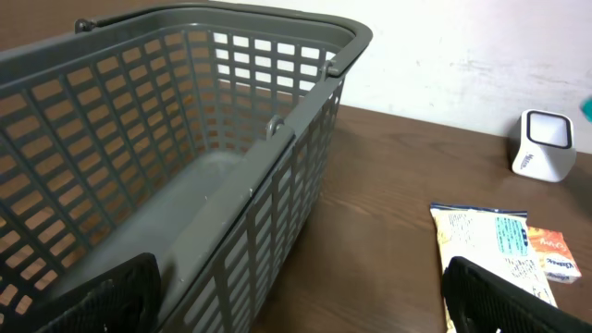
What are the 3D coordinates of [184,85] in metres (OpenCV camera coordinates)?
(-0.180, -0.129, 0.478)

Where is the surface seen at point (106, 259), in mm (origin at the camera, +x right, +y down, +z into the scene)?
(-247, 121, 387)

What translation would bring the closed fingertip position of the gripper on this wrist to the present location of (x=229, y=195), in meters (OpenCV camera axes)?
(-0.028, -0.021, 0.032)

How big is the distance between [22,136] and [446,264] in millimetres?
507

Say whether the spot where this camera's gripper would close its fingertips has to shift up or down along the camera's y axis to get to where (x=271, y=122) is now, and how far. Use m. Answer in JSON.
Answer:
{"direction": "up", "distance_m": 0.057}

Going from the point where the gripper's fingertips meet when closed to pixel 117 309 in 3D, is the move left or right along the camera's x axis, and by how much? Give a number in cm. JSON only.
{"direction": "left", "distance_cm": 4.7}

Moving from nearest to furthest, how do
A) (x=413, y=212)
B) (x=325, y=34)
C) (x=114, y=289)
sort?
(x=114, y=289)
(x=325, y=34)
(x=413, y=212)

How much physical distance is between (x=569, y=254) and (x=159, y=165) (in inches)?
23.63

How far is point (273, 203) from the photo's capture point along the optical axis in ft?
0.70

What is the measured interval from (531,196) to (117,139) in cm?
67.0

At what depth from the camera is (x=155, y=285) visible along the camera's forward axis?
3.73 inches

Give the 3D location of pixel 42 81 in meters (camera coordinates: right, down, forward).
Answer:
(-0.255, -0.084, 0.297)

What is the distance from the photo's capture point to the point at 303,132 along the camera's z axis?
0.18 metres

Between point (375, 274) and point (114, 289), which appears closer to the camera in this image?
point (114, 289)

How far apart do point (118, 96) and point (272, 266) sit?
0.29 meters

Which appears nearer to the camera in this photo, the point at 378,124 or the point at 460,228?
the point at 460,228

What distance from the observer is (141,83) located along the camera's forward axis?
0.41 metres

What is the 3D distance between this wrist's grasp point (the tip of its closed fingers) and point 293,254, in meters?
0.34

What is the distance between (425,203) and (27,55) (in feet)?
1.80

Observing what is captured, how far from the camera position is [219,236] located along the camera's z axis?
0.11 meters

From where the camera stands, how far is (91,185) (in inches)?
14.41

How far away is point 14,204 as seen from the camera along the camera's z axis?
0.988 feet

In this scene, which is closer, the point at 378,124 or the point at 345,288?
the point at 345,288

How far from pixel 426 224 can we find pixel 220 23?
43.4 cm

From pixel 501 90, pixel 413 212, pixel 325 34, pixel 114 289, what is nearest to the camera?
pixel 114 289

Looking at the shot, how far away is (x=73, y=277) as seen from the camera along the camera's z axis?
362 mm

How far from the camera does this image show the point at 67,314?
6.3 centimetres
